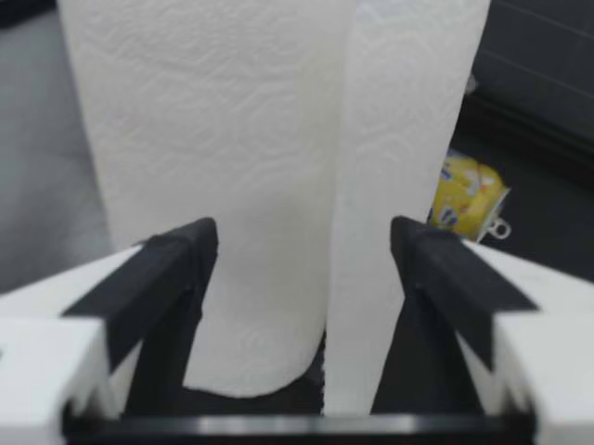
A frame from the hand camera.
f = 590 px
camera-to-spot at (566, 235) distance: 0.48 metres
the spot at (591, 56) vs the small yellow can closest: the small yellow can
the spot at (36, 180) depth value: 0.48 metres
